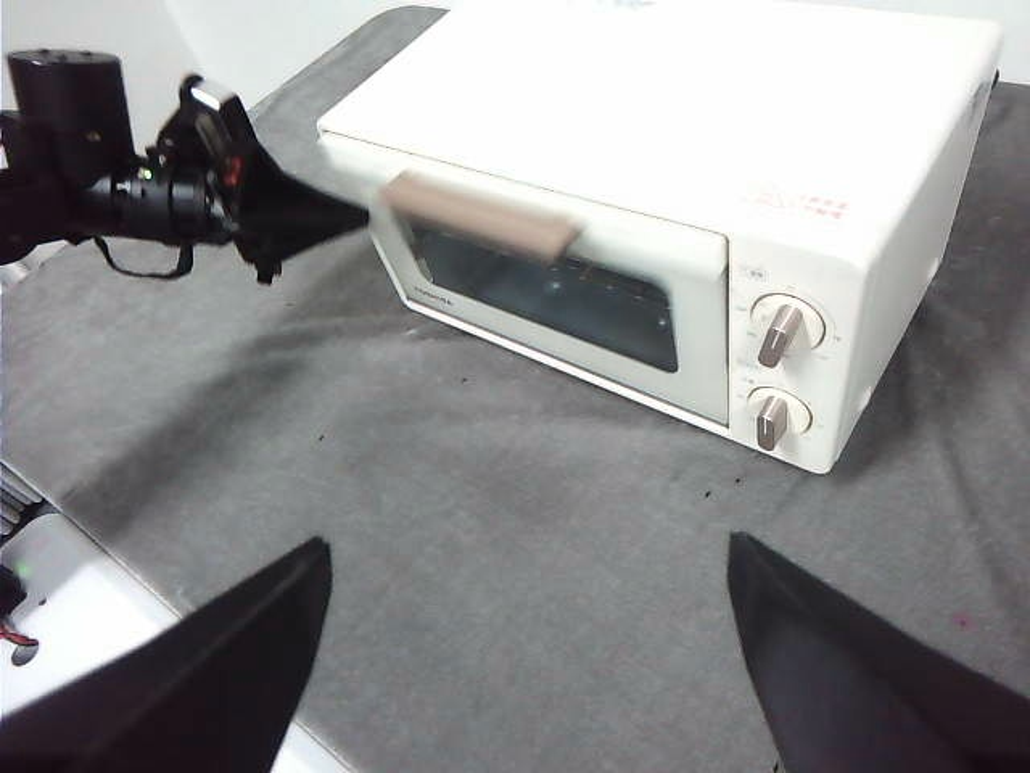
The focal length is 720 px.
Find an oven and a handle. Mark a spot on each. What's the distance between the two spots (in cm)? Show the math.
Oven: at (675, 111), depth: about 40.7 cm
Handle: at (478, 216), depth: about 41.6 cm
Gap across the image: about 12.4 cm
Depth gap = 41.6 - 40.7 = 0.9 cm
Straight-line distance = sqrt(gap across the image^2 + depth gap^2) = sqrt(12.4^2 + 0.9^2) = 12.4 cm
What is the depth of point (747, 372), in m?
0.411
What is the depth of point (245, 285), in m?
0.721
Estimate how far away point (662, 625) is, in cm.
43.5
